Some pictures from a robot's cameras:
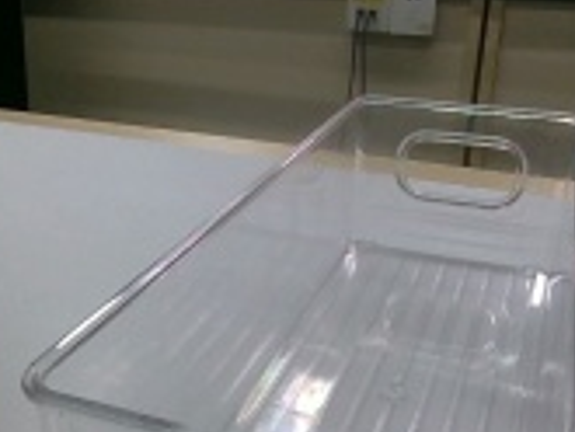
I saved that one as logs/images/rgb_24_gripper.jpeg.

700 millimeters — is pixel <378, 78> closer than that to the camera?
no

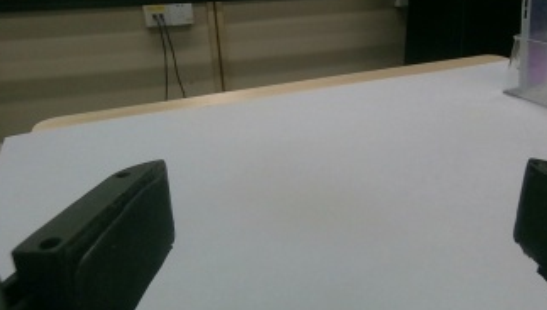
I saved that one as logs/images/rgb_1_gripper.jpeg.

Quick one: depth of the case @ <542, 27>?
423 millimeters

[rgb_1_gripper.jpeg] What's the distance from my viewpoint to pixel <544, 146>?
329 millimeters

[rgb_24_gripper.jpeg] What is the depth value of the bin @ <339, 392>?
263 millimeters

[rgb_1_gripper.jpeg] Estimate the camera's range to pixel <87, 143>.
373 millimeters

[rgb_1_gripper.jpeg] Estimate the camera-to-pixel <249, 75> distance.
1630 millimeters

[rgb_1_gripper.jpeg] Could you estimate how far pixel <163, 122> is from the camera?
408 millimeters

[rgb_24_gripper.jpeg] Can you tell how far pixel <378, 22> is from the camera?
1525 millimeters

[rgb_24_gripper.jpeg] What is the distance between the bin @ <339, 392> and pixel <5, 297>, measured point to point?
153 millimeters

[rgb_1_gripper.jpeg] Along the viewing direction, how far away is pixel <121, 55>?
1373 millimeters

